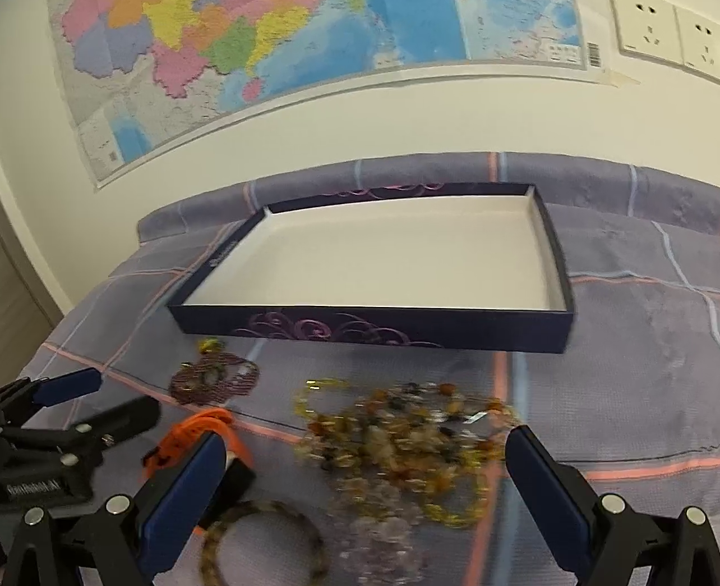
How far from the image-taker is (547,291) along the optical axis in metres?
0.212

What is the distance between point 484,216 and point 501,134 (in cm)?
12.4

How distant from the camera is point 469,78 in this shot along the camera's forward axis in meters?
0.317

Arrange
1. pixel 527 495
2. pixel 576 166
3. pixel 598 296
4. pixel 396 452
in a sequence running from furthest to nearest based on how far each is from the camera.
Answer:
1. pixel 576 166
2. pixel 598 296
3. pixel 396 452
4. pixel 527 495

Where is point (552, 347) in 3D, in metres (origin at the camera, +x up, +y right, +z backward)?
(-0.027, 0.108, -0.169)

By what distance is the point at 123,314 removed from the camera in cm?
33.3

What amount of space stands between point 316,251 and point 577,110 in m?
0.331

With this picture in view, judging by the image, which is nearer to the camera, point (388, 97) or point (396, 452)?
point (396, 452)

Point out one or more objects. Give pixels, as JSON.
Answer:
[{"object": "bangle", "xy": [264, 561]}]

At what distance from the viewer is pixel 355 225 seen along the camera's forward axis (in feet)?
1.137

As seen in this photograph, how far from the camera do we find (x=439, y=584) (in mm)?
94

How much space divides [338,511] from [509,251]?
225mm

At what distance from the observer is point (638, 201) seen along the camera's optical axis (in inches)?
11.44

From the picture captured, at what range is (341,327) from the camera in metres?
0.208

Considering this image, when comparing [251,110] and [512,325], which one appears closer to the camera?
[512,325]

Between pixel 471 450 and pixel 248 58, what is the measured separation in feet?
1.621

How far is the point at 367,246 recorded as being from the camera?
30.8 cm

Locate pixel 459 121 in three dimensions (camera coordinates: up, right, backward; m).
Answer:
(0.201, 0.113, -0.351)
